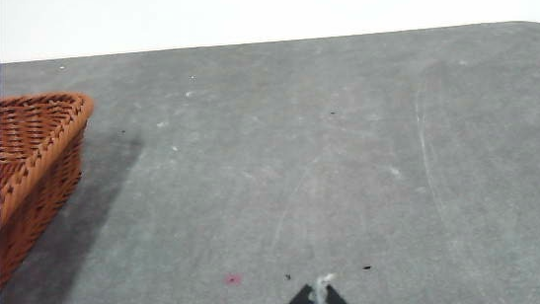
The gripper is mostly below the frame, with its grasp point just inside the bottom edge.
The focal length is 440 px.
Q1. How far are the tips of the gripper jaws from the brown wicker basket at [31, 187]? Answer in a sentence.
A1. The fingertips are 24.5 cm from the brown wicker basket at [31, 187].

